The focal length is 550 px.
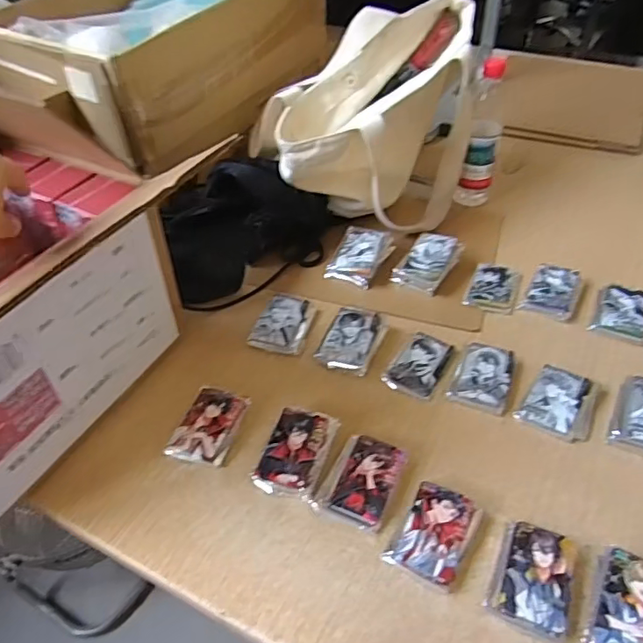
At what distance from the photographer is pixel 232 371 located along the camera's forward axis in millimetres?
645

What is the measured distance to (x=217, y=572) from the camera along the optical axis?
49.3 cm

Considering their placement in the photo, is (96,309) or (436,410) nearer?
(96,309)

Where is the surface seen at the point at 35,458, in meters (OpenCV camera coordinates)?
(-0.276, 0.132, 0.531)

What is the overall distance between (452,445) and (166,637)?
2.499ft

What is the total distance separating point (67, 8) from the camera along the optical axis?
87.5 cm

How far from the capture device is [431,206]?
88.4cm

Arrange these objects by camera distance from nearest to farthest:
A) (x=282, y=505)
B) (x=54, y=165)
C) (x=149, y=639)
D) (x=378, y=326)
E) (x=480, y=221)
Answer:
(x=282, y=505) → (x=54, y=165) → (x=378, y=326) → (x=480, y=221) → (x=149, y=639)

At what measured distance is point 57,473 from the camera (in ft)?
1.840

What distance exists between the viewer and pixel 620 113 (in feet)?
3.715

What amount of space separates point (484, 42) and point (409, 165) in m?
0.511

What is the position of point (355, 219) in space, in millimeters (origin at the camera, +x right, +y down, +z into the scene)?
(52, -154, 848)

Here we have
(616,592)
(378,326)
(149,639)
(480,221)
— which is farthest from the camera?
(149,639)

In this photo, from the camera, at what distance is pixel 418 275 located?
73.8 cm

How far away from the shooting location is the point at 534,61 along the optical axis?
129.8 centimetres

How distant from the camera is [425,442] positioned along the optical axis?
1.923 feet

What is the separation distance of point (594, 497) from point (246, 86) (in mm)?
753

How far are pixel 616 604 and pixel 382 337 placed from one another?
0.359 metres

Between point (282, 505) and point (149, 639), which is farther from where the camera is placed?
point (149, 639)

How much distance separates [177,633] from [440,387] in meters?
0.760

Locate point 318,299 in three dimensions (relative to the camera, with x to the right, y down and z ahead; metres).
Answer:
(-0.004, -0.029, 0.740)

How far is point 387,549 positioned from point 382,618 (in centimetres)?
5.8

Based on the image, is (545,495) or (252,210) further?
(252,210)
